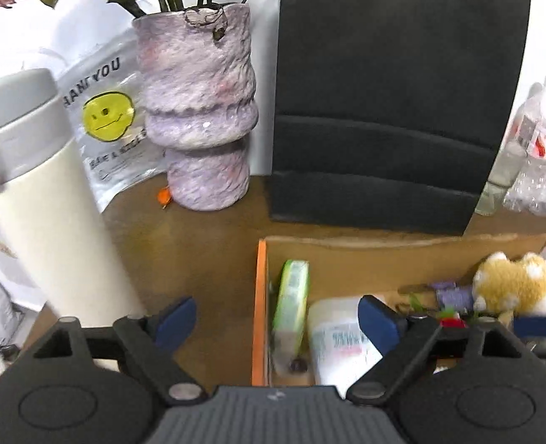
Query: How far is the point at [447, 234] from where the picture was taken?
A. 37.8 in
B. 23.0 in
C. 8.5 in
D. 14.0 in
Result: D. 14.0 in
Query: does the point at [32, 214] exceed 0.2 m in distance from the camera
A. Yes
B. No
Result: B. No
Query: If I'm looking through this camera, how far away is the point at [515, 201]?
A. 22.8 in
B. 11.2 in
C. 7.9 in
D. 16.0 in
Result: D. 16.0 in
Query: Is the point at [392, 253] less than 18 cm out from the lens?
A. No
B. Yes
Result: A. No
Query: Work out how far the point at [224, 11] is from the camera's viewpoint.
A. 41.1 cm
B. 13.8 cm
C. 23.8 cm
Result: C. 23.8 cm
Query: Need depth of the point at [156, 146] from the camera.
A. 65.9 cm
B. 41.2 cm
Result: B. 41.2 cm
